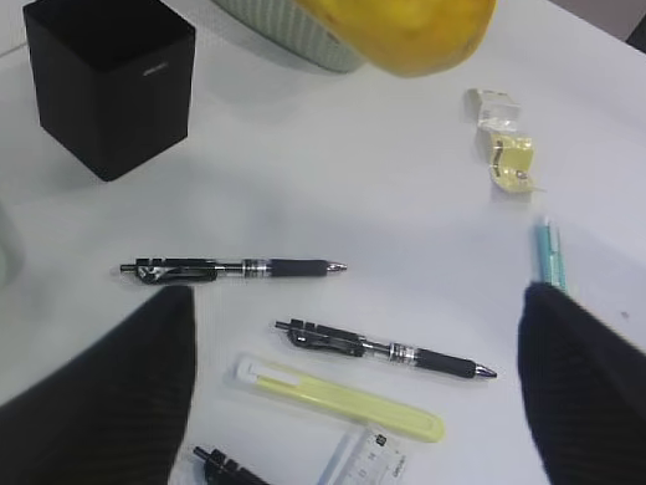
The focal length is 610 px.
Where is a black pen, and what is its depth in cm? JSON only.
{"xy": [152, 270], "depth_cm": 38.2}
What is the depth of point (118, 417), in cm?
8.4
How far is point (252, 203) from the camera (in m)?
0.444
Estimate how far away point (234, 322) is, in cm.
38.2
